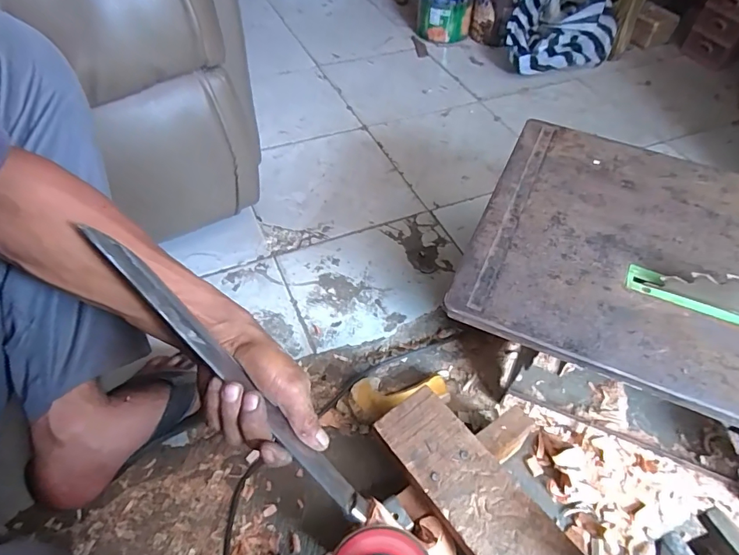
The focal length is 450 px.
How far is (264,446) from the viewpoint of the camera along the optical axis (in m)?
0.35

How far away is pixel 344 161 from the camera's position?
0.93 meters

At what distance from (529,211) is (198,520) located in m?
0.51

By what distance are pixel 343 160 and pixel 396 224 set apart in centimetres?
20.7

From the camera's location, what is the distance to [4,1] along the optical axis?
44.5 cm

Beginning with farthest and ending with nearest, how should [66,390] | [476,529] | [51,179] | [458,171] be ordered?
[458,171]
[66,390]
[476,529]
[51,179]

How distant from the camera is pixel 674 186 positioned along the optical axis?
1.678 feet

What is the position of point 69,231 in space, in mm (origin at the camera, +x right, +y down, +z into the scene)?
(-230, -35, 359)

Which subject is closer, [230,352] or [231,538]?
[230,352]

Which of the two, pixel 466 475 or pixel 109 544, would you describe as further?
pixel 109 544

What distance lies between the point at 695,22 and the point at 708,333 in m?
1.22

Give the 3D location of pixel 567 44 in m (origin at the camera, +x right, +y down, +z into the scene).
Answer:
(0.477, -0.555, 1.091)

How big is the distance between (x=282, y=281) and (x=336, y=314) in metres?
0.11

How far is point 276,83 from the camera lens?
1109 millimetres

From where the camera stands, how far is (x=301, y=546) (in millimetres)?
491

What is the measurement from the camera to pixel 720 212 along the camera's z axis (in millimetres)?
484

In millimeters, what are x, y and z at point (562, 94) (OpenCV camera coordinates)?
(469, -439, 1094)

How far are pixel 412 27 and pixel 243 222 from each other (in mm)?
857

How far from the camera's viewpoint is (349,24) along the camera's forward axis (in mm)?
1331

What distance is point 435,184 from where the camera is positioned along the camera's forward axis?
0.88 meters

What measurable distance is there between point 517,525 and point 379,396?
227 mm

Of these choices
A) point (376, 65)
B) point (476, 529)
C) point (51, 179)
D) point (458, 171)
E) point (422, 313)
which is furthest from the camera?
point (376, 65)
